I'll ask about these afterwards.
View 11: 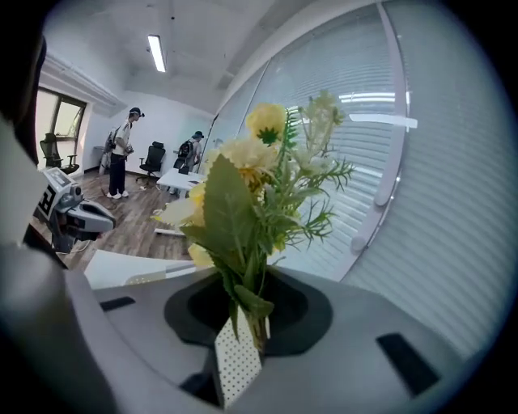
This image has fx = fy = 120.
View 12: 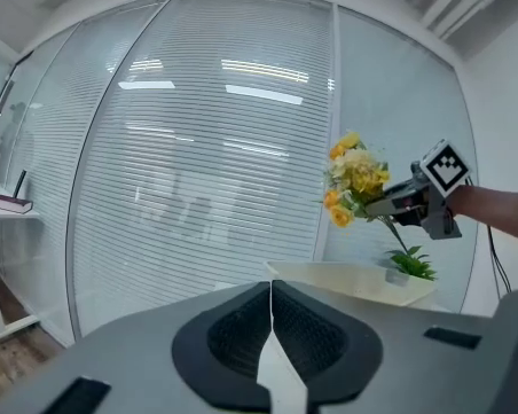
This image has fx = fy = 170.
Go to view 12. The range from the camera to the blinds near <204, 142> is 60 centimetres.
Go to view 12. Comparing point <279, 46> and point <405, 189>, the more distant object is point <279, 46>.
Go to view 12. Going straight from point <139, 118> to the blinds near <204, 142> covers 33 centimetres.
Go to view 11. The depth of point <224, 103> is 215 centimetres.
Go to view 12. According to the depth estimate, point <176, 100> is 61 centimetres from the camera.
